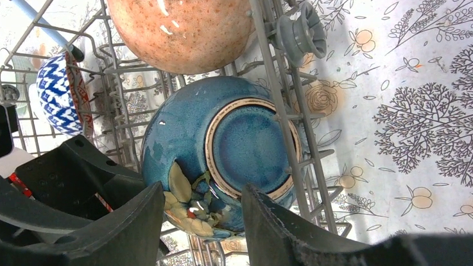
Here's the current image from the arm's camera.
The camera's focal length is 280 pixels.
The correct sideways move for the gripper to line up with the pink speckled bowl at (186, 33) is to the left.
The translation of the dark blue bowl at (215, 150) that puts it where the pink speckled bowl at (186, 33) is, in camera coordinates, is 2 cm to the left, 8 cm up and 2 cm forward.
